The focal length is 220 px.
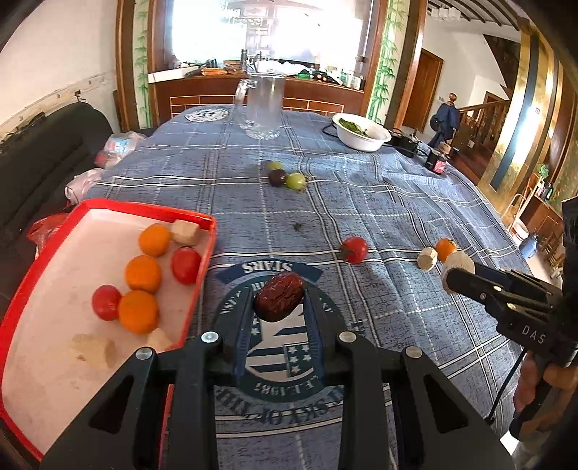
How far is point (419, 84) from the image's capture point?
10.725ft

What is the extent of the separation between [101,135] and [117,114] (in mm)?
512

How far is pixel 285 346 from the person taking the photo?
165 millimetres

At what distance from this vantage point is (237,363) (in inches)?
2.69

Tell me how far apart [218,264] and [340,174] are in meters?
0.271

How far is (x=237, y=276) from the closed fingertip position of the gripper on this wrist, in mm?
82

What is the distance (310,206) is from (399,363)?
25.3cm

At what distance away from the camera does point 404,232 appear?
0.284 meters

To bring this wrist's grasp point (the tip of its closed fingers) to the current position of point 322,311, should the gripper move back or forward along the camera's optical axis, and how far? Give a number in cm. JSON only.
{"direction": "back", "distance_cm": 3.6}

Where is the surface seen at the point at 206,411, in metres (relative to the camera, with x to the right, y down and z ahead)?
(-0.019, 0.047, 0.044)

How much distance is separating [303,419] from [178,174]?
1.114 feet

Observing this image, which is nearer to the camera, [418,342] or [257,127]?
[418,342]

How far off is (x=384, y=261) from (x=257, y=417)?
0.688ft

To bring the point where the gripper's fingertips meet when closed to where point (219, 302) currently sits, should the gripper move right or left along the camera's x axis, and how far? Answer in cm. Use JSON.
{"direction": "left", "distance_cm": 5.1}

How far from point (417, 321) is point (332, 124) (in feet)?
1.944

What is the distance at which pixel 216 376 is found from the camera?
63mm

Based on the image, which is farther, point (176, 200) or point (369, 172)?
point (369, 172)

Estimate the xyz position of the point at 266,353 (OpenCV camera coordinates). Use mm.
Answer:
(-9, 92, 159)

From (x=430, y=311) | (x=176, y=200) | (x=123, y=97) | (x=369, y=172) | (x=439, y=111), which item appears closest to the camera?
(x=430, y=311)

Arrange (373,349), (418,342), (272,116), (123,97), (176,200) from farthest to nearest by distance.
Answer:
(123,97)
(272,116)
(176,200)
(418,342)
(373,349)

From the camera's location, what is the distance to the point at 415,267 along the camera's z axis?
23.8cm

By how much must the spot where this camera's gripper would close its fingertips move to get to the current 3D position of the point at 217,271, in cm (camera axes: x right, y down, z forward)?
(-5.8, -0.2, 7.5)

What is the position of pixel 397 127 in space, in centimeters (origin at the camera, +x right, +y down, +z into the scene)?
(74.5, -68.1, 111.3)

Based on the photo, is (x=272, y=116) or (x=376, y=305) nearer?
(x=376, y=305)

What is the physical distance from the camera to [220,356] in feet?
0.230

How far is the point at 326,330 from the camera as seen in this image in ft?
0.268

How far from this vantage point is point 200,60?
3.221ft
